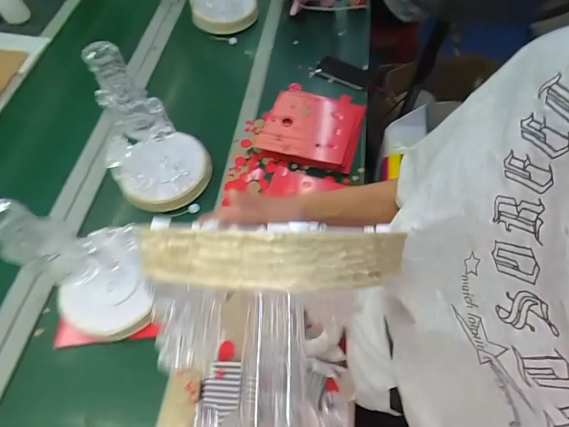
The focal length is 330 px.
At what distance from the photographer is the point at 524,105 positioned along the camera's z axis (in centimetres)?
23.5

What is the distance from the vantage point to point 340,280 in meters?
0.192

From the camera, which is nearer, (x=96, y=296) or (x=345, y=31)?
(x=96, y=296)

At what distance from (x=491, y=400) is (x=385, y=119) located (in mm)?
902

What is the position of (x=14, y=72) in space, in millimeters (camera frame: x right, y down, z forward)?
(-866, -453, 1069)

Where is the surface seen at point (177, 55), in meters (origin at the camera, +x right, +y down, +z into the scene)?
(-0.373, -0.551, 1.147)

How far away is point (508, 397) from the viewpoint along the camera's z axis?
227 millimetres

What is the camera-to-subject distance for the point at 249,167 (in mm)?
834

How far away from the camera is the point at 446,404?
0.297m

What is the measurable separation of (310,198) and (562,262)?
0.272 m

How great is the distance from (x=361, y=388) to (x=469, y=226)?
403 mm

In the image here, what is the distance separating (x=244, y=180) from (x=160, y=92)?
28.42 inches

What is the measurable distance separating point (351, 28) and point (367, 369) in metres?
1.042

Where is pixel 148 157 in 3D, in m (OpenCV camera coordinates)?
(-0.321, -0.133, 0.779)

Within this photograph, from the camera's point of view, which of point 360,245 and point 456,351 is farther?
point 456,351

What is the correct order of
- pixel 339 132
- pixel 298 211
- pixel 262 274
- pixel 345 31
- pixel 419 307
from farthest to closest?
pixel 345 31, pixel 339 132, pixel 298 211, pixel 419 307, pixel 262 274

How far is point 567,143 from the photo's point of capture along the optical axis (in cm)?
19.4

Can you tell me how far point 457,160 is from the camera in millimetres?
291

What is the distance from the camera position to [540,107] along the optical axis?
8.73 inches

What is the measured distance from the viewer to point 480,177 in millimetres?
261

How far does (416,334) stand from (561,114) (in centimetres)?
21.4

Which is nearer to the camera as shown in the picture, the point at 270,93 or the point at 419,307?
the point at 419,307

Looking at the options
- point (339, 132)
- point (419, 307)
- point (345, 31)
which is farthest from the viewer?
point (345, 31)
